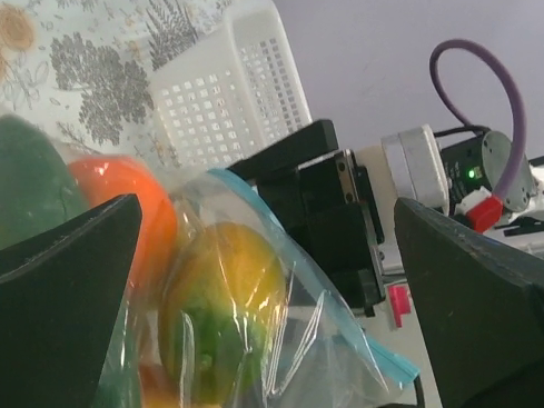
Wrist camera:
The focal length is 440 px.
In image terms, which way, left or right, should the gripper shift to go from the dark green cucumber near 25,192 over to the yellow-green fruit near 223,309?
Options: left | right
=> right
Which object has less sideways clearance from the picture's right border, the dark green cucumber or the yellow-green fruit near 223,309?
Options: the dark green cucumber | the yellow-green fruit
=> the yellow-green fruit
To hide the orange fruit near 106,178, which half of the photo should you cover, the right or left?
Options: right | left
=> left
